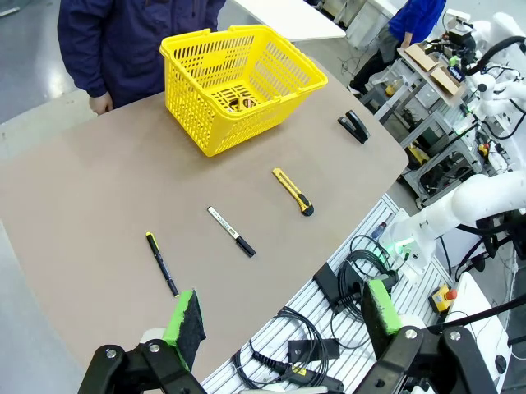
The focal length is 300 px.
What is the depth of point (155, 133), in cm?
66.0
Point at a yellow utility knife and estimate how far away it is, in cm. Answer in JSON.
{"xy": [307, 209], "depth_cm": 71.2}
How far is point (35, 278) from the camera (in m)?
0.412
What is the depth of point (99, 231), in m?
0.507
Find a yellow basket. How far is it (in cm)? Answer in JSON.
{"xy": [242, 63], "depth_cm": 79.5}
